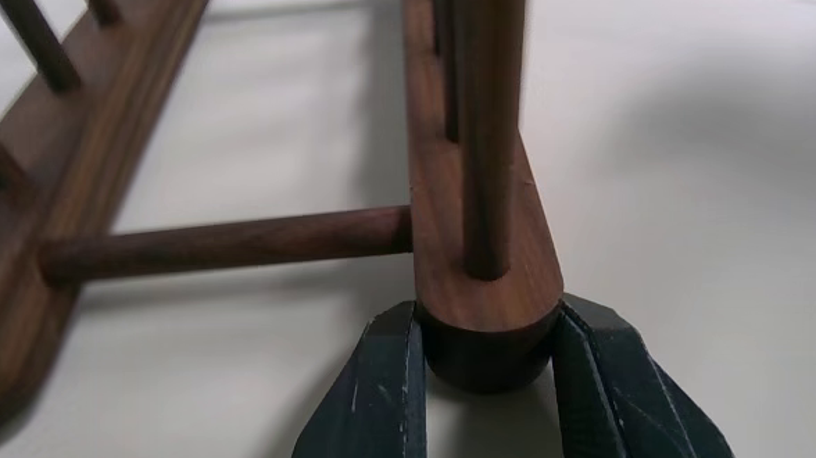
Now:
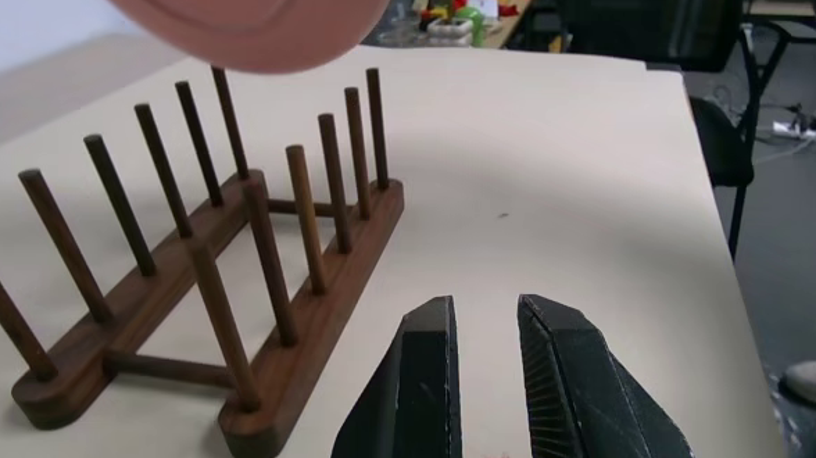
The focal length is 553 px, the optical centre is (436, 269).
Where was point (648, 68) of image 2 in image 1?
out of view
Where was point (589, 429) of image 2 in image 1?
on the gripper
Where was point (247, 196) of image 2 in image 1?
moved
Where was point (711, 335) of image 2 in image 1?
out of view
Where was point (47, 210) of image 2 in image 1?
out of view
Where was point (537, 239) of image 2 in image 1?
out of view
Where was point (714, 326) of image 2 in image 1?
out of view
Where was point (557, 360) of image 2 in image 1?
on the gripper
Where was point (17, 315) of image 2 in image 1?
out of view
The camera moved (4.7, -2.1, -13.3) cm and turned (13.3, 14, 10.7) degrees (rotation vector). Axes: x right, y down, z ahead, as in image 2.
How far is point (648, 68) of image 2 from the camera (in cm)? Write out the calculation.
In image 1: out of view, so can't triangulate
Depth ≈ 64.7 cm
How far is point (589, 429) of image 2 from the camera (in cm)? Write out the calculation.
In image 1: it moves with the camera, so can't triangulate
Depth ≈ 6.5 cm
